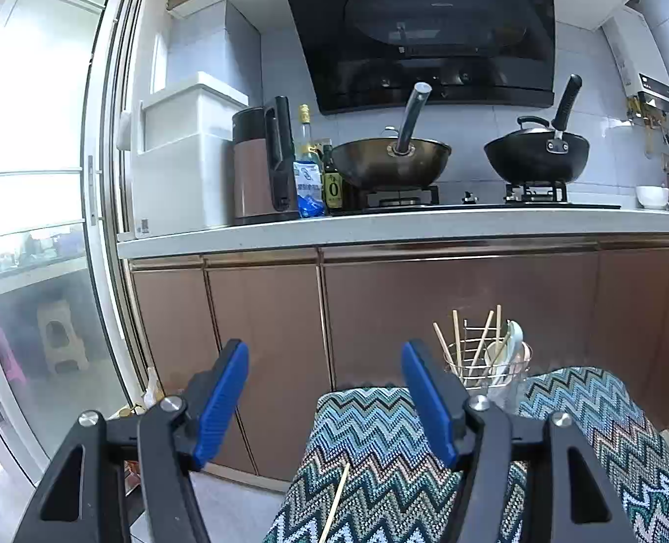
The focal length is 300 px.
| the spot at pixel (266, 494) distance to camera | 76.1 centimeters. |
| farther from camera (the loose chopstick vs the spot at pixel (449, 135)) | The spot at pixel (449, 135). |
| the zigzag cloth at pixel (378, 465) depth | 37.1 centimeters. |
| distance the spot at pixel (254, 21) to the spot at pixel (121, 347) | 132.3 centimeters. |
